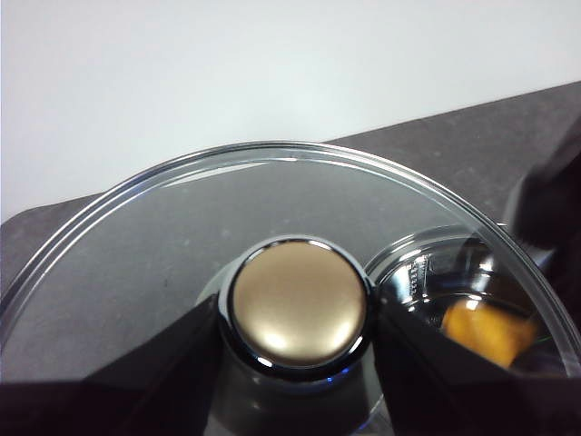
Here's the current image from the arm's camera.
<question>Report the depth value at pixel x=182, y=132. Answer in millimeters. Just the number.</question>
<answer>787</answer>
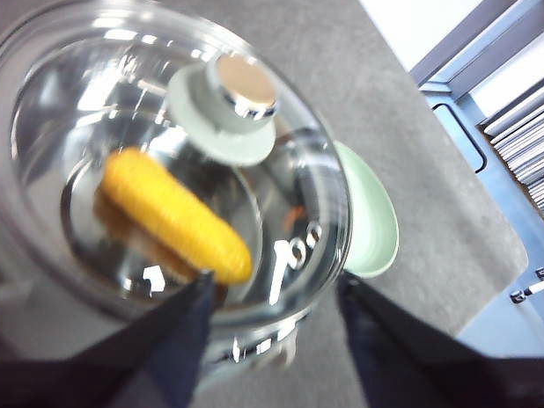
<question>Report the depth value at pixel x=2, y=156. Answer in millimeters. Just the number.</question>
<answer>191</answer>
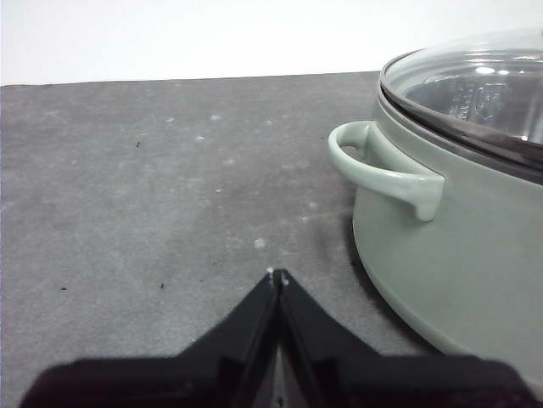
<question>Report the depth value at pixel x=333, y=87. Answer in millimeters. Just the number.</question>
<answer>670</answer>
